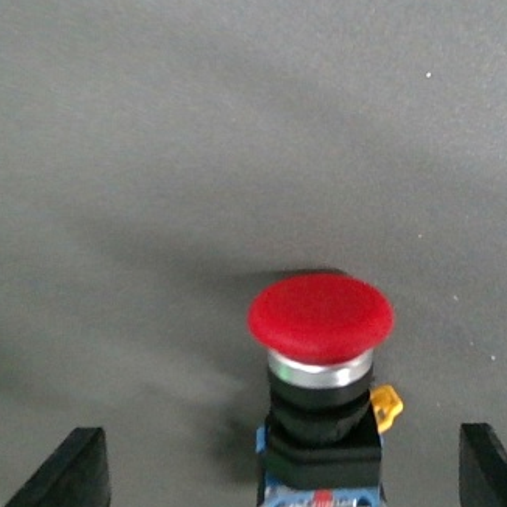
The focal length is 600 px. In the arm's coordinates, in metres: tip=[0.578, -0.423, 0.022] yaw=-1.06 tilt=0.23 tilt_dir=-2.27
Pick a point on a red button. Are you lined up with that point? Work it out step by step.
Red button: at (319, 378)
Going straight down, the gripper lands at: (285, 464)
Offset right in the image ≈ 0.009 m
Offset up in the image ≈ 0.029 m
Image right, in the arm's axes = (cos(yaw), sin(yaw)) = (cos(-1.06), sin(-1.06)) = (0.489, -0.872)
Image up, in the arm's axes = (-sin(yaw), cos(yaw)) = (0.872, 0.489)
Move = offset right * image right + offset up * image up = 0.009 * (0.489, -0.872) + 0.029 * (0.872, 0.489) = (0.030, 0.006) m
Target = tip + move = (0.578, -0.423) + (0.030, 0.006) = (0.608, -0.417) m
Length of the move = sqrt(0.030^2 + 0.006^2) = 0.031 m
Lined up (within 0.02 m)? 0.031 >= 0.02, so no
